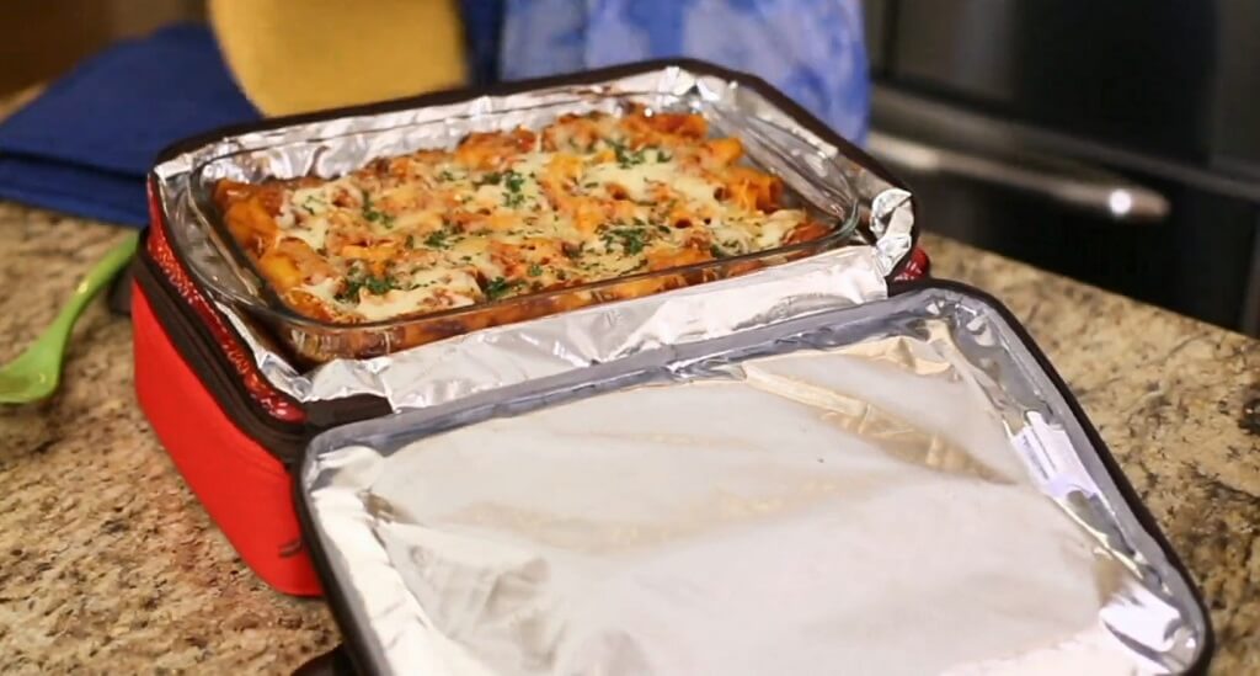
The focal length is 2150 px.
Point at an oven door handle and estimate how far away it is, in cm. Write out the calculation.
Location: (1030, 176)
Endpoints: (869, 144), (1168, 207)
Size in pixels = sqrt((1168 - 869)**2 + (207 - 144)**2) = 306 px
True size ~ 24.5 cm
Depth = focal length * true size / size in pixels = 2150 * 24.5 / 306 = 172.1 cm
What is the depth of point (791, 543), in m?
0.923
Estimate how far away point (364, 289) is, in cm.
105.7
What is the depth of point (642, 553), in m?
0.915
